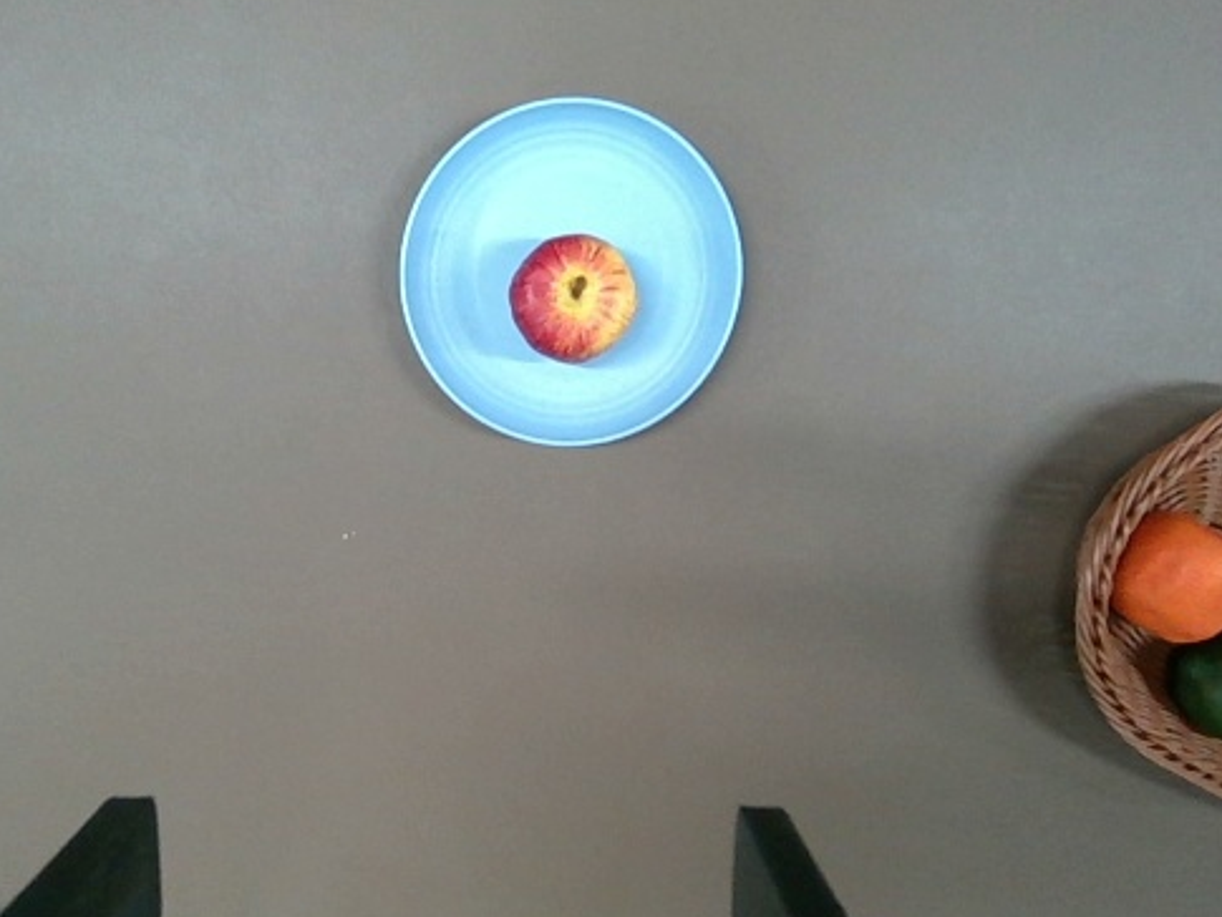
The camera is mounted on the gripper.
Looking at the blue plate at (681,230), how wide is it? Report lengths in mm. 199 millimeters.
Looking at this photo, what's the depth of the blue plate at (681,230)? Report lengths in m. 0.576 meters.
